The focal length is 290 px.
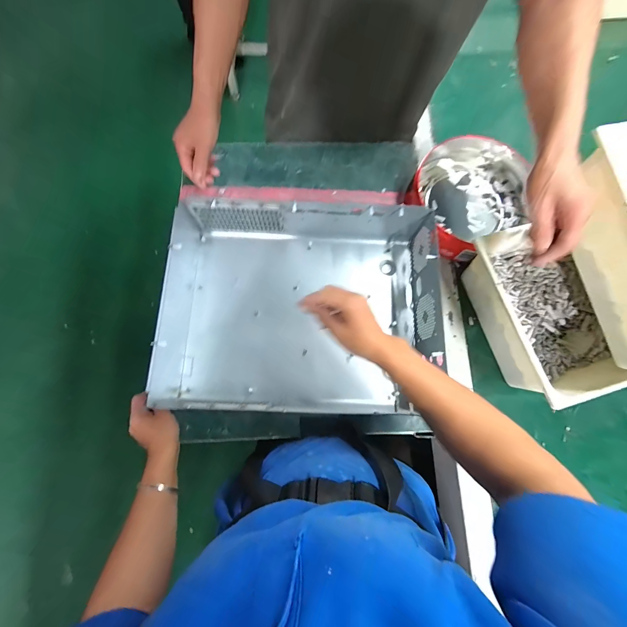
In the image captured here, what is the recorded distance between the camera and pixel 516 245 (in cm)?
50.4

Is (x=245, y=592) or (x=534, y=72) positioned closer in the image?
(x=245, y=592)

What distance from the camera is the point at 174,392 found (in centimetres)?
48.0

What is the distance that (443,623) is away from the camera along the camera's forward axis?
150mm

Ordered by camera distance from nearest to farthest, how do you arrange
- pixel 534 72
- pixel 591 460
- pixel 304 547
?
1. pixel 304 547
2. pixel 534 72
3. pixel 591 460

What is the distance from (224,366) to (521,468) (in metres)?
0.43

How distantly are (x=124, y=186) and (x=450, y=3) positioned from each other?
6.272 ft

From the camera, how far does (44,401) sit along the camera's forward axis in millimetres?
1652

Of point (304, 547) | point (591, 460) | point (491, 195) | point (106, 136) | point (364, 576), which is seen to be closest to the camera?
point (364, 576)

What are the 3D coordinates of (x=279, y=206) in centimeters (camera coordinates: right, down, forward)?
(-5.6, -17.7, 47.1)

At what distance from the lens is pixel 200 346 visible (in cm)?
51.2

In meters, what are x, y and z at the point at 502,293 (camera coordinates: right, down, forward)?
(0.296, -0.032, 0.448)

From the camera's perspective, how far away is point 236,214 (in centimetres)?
48.6

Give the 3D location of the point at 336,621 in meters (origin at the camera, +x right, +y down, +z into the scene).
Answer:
(0.012, 0.170, 0.157)

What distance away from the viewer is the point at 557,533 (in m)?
0.20

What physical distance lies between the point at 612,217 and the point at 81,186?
2217 mm

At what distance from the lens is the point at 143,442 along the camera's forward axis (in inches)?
17.50

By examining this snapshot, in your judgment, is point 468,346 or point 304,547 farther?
point 468,346

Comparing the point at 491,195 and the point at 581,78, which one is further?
the point at 491,195

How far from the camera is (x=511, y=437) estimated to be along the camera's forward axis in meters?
0.27

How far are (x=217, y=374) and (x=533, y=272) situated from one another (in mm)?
613

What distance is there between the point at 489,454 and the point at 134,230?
1696mm

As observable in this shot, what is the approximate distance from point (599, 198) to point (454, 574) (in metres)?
0.49
